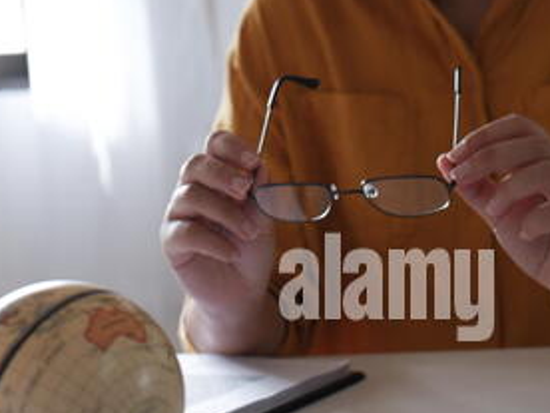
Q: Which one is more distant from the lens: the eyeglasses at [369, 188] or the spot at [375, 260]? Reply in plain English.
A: The farther one is the spot at [375, 260].
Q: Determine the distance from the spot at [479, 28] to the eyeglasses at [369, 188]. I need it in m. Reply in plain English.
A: Straight line: 0.25 m.
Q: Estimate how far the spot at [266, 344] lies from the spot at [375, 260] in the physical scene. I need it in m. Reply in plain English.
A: Somewhere around 0.14 m.
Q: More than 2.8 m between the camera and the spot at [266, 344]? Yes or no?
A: No
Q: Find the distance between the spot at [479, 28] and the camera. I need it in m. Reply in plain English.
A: Its depth is about 1.46 m.
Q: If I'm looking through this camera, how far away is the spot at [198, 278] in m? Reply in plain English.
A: Maybe 1.30 m.
